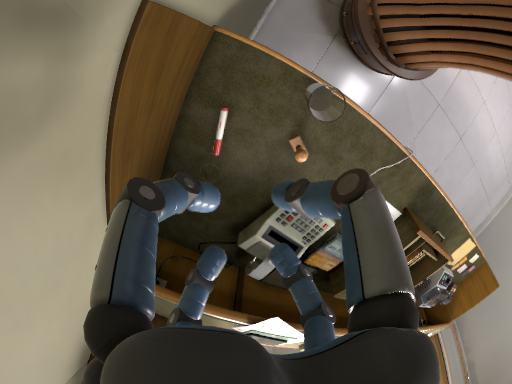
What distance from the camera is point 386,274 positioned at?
0.160 feet

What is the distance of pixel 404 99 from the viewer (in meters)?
1.026

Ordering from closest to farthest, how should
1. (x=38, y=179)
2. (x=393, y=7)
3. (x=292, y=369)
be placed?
(x=292, y=369) → (x=38, y=179) → (x=393, y=7)

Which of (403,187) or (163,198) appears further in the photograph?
(403,187)

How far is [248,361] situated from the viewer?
25mm

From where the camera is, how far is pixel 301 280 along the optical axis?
0.157m

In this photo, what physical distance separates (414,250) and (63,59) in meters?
1.112

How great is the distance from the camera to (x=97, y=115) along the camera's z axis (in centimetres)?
18.7

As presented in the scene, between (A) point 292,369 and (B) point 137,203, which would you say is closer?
(A) point 292,369

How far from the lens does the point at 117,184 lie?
0.309 meters

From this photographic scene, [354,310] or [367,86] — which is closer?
[354,310]

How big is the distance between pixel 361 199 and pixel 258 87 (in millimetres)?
447

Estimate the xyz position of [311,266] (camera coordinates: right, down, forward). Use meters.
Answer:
(0.231, 0.310, 0.799)

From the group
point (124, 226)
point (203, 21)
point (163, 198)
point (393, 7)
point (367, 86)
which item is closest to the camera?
point (124, 226)

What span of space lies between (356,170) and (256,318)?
0.586 metres

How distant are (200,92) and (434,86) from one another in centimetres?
153.7

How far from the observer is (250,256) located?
0.823m

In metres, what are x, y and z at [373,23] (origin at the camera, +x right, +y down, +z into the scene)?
(0.527, -0.756, 0.596)

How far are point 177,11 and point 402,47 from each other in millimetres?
921

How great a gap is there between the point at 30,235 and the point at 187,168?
0.487 metres

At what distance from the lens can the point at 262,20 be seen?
0.821m

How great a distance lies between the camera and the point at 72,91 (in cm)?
12.5

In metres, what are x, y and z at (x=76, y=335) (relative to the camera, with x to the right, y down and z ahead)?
(-0.402, 0.321, 0.253)
